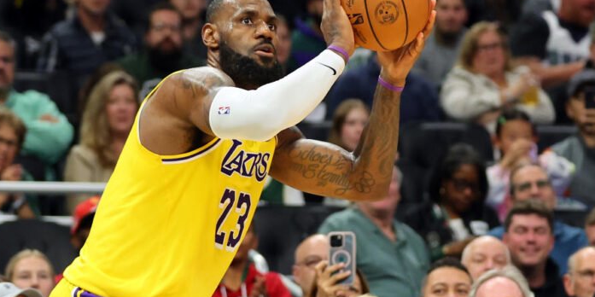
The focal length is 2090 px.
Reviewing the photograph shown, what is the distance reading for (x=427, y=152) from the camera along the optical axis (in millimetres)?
17643

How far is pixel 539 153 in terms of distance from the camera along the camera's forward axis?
61.4 ft

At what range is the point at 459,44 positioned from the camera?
2016 cm

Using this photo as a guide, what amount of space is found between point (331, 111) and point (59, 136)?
323 centimetres

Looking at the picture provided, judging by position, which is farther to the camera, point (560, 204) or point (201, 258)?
point (560, 204)

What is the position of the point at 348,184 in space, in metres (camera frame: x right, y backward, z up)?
(0.22, -9.09, -0.16)

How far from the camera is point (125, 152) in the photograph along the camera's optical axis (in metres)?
8.33

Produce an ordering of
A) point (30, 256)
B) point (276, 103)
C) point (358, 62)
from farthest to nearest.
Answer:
1. point (358, 62)
2. point (30, 256)
3. point (276, 103)

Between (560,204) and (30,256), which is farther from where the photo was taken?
(560,204)

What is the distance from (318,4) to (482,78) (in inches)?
114

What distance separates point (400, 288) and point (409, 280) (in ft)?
0.65

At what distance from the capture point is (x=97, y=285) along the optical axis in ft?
26.7

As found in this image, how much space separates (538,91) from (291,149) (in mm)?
10281

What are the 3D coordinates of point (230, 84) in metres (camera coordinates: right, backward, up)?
(-0.25, -7.85, 0.24)

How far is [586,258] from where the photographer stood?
13762 millimetres

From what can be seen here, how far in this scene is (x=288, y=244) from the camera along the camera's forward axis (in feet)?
50.9

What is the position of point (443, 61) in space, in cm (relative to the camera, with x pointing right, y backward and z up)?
(139, -1985, 82)

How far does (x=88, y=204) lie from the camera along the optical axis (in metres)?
14.2

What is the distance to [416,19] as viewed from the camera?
27.8 ft

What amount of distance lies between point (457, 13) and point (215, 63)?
37.6ft

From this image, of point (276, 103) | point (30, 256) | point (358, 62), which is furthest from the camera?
point (358, 62)

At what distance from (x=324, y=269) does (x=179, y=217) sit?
3.69m
